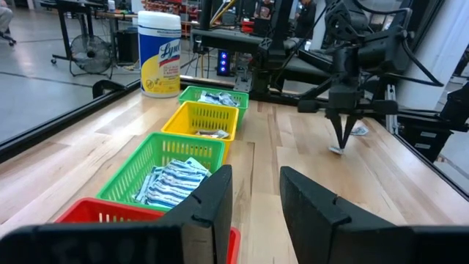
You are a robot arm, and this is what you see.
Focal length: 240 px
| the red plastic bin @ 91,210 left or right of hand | left |
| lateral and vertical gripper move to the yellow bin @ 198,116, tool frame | left by 0.094 m, down by 0.083 m |
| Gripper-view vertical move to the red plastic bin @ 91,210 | down |
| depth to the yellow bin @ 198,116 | 0.514 m |
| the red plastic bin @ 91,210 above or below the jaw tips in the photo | below |
